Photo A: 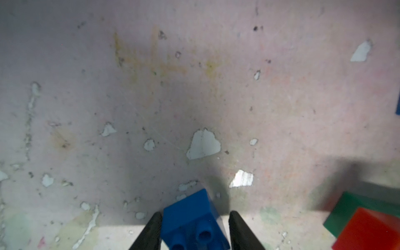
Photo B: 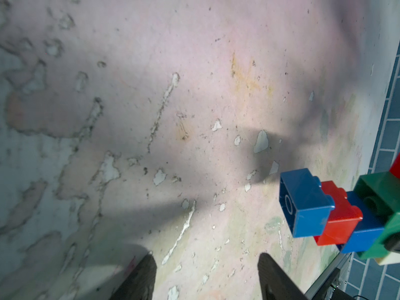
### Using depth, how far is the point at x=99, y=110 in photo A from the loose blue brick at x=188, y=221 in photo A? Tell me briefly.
Roughly 7.3 centimetres.

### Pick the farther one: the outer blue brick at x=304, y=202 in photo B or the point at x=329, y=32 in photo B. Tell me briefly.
The point at x=329, y=32 in photo B, it's more distant.

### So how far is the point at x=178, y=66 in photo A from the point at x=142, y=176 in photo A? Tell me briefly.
I get 6.3 centimetres.

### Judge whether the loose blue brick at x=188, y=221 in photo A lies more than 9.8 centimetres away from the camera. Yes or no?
No.

